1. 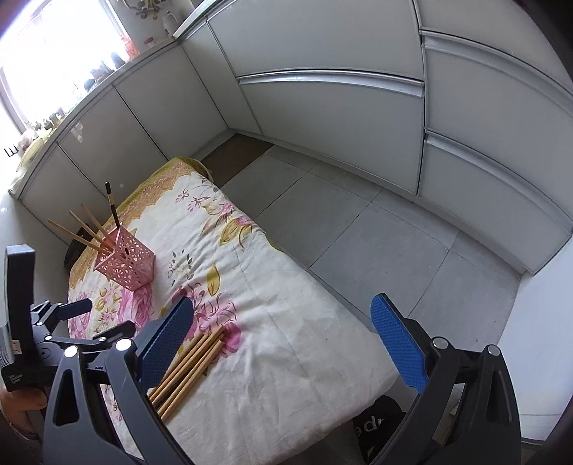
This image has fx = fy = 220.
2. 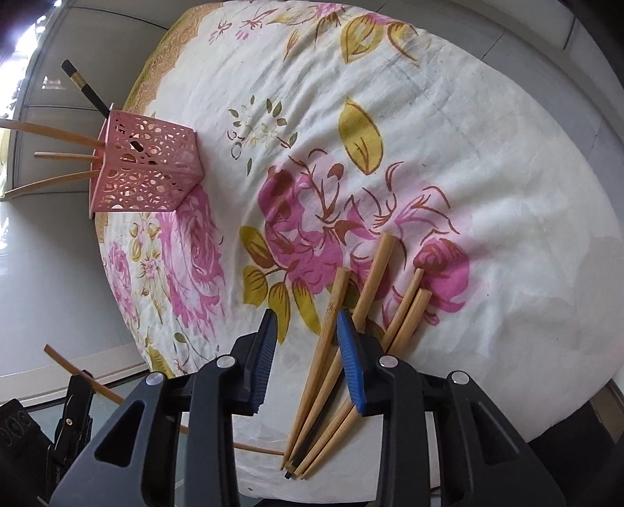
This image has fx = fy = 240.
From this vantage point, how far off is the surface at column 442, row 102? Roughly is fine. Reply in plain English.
It's roughly 95 mm from the lens.

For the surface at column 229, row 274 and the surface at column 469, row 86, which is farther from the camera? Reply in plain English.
I'd go with the surface at column 229, row 274.

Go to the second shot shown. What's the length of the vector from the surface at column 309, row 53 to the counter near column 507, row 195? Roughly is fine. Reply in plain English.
Around 161 mm, point to point.

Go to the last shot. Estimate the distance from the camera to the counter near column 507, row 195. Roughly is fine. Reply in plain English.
The camera is 85 mm from the counter near column 507, row 195.

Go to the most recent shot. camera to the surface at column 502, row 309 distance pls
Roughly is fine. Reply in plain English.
Somewhere near 91 mm.

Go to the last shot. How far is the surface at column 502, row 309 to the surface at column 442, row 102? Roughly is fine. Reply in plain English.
About 114 mm.

